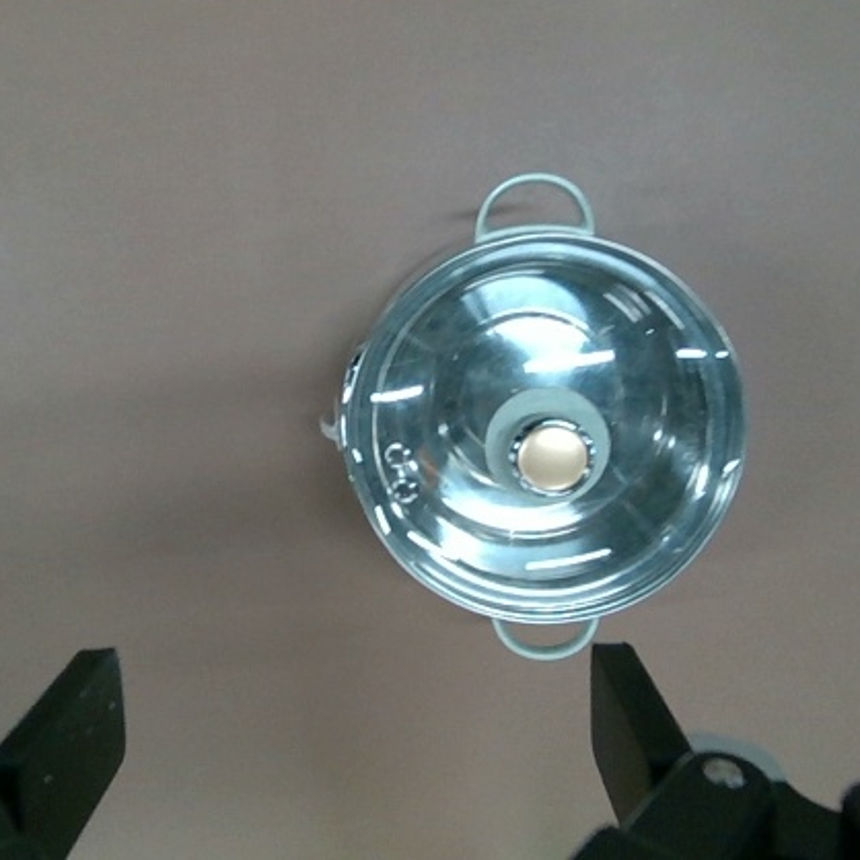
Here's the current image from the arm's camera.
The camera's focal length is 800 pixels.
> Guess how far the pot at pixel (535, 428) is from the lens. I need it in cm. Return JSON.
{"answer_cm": 44}
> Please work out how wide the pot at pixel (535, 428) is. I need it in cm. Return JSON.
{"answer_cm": 25}
